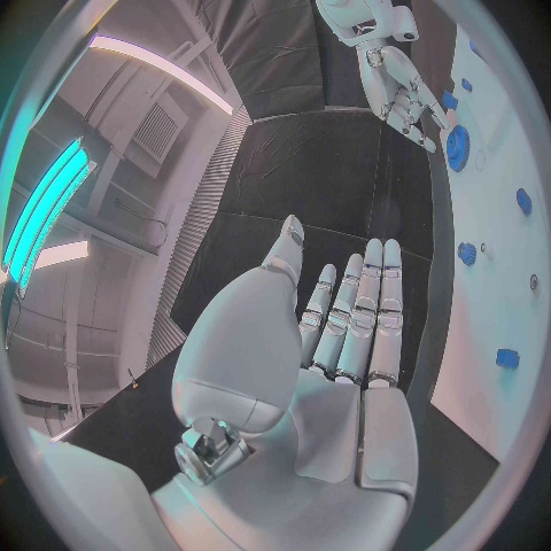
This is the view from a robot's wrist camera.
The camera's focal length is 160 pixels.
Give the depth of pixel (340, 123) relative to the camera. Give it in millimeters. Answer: 768
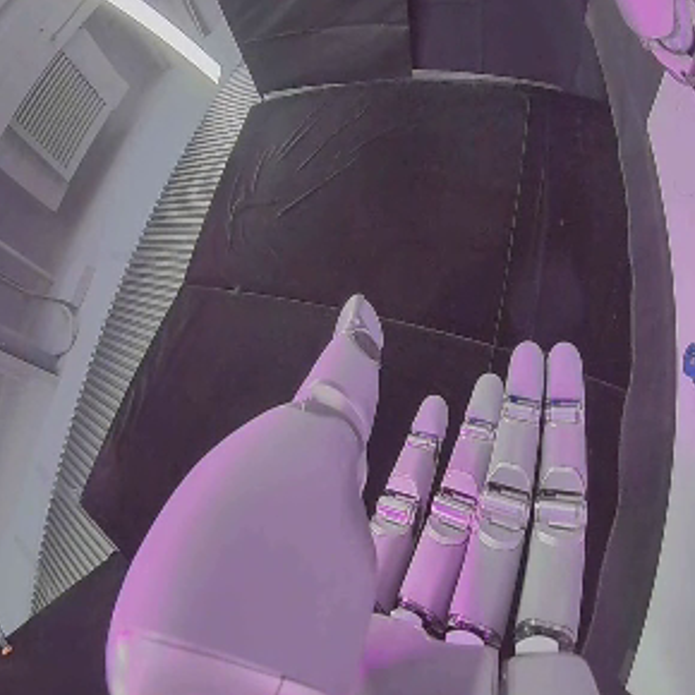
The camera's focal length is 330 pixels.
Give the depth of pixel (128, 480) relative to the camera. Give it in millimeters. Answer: 838
